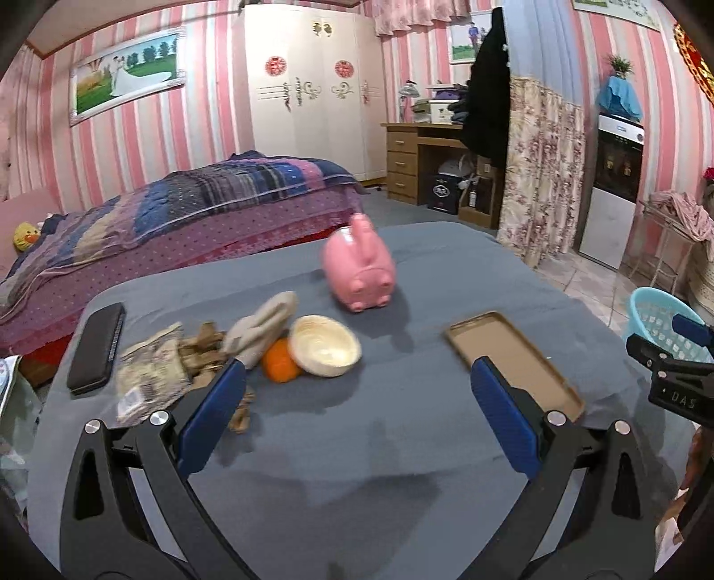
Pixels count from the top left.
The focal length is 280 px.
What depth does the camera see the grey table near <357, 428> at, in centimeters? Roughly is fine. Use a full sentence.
Relative to the camera, the grey table near <357, 428> sits at a depth of 18 centimeters.
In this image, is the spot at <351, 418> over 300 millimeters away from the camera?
no
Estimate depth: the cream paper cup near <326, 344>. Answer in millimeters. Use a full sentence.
The distance between the lens and the cream paper cup near <326, 344> is 228 millimeters.
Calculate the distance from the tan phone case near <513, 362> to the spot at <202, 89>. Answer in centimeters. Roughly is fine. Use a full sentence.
The vector from the tan phone case near <513, 362> to the spot at <202, 89> has a length of 322 centimeters.
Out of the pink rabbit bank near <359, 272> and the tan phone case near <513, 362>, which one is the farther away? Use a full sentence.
For the pink rabbit bank near <359, 272> versus the tan phone case near <513, 362>, the deeper object is the pink rabbit bank.
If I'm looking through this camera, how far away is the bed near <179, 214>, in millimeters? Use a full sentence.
In this image, the depth of the bed near <179, 214> is roughly 875 millimeters.
